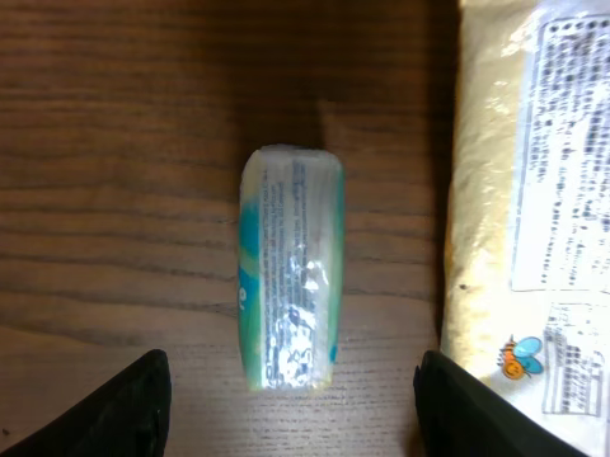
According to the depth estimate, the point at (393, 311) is 7 inches from the camera.
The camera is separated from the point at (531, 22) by 4 inches.
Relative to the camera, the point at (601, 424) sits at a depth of 6 inches.
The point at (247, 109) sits 6 inches from the camera.
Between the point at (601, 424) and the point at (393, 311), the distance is 3 inches.
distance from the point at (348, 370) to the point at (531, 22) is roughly 6 inches
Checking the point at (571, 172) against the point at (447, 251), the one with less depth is the point at (571, 172).
